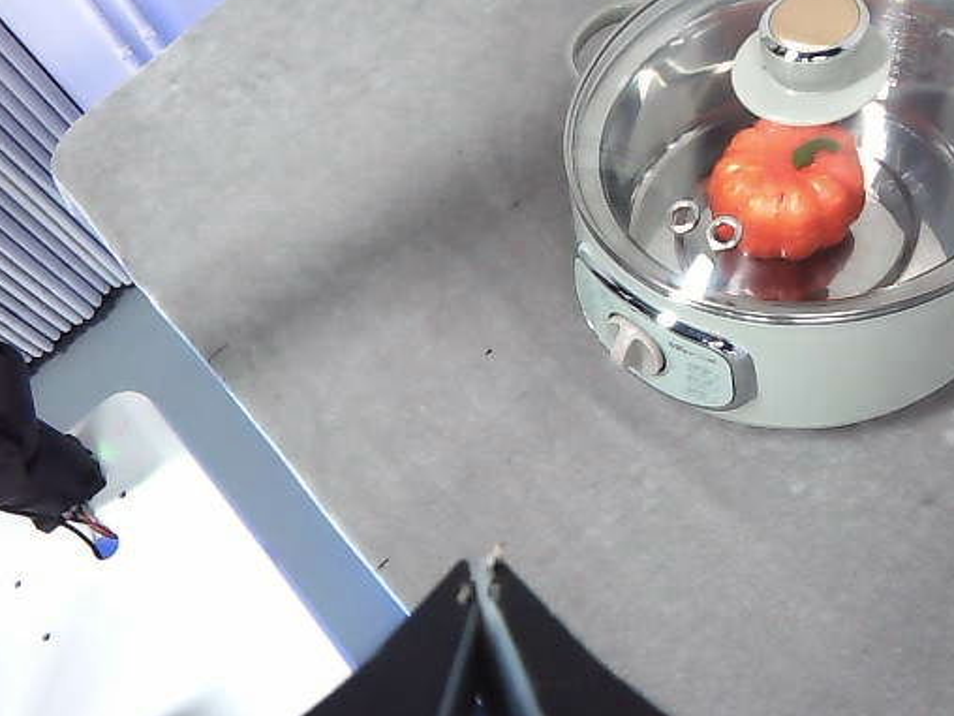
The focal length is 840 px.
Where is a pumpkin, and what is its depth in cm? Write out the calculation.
Position in the image: (784, 186)
Edge pixels: (706, 184), (863, 198)
Span in the image = √((863 − 706)² + (198 − 184)²) = 158 px
Physical span ≈ 8.1 cm
Distance = focal length × physical span / span in the image = 840 × 8.1 / 158 = 43.1 cm
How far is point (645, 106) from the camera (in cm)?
49.6
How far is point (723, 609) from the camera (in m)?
0.47
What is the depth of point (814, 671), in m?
0.44
